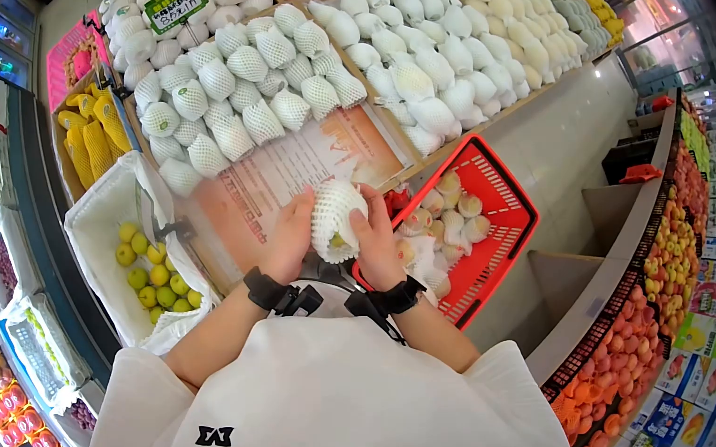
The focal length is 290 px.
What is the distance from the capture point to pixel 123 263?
624 millimetres

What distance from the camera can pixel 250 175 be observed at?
664mm

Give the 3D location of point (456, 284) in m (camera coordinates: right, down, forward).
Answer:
(0.286, 0.173, 0.788)

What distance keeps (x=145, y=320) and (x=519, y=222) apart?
1.109m

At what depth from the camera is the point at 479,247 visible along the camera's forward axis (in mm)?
843

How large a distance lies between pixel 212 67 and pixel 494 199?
2.736 feet

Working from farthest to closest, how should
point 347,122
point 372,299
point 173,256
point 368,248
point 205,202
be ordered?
1. point 347,122
2. point 205,202
3. point 173,256
4. point 372,299
5. point 368,248

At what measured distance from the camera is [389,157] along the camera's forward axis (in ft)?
2.397

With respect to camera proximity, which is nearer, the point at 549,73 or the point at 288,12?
the point at 288,12

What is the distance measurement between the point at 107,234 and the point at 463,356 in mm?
854

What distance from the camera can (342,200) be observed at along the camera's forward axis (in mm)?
345

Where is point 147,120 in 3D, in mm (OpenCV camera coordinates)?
(-475, -245, 499)

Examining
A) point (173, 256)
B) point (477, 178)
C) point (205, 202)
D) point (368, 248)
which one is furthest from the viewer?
point (477, 178)

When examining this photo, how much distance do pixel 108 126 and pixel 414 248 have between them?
0.922 meters

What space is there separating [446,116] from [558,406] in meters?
1.051

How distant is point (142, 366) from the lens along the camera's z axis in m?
0.204

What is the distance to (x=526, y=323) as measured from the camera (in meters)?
1.625

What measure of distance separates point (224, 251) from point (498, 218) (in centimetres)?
78.3

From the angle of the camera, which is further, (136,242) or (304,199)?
(136,242)

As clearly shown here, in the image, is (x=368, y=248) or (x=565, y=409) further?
(x=565, y=409)

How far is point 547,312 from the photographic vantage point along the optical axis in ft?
5.480

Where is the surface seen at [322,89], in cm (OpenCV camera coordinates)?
(-7.9, -32.4, 64.0)

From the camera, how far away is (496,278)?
687mm
